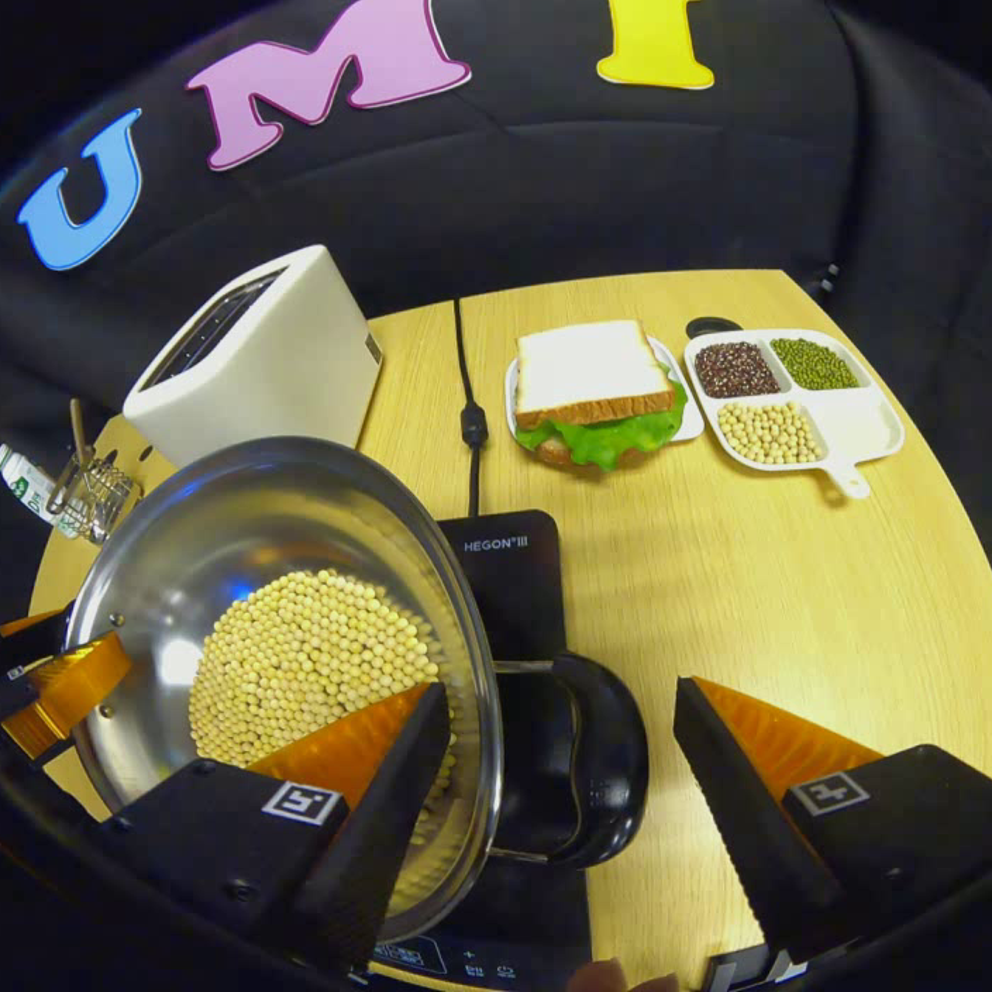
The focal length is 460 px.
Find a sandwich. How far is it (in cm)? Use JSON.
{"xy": [600, 398], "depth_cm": 26.9}
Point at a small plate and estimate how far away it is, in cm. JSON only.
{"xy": [695, 416], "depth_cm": 29.5}
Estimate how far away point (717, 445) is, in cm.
29.5
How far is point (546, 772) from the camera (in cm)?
15.7
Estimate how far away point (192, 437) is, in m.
0.227
